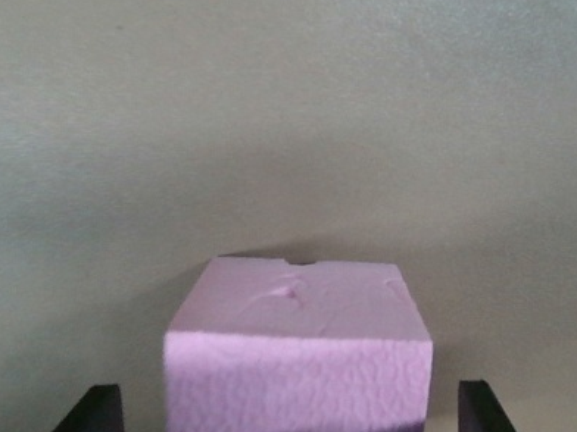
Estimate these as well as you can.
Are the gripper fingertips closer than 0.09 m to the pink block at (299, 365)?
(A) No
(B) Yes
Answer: B
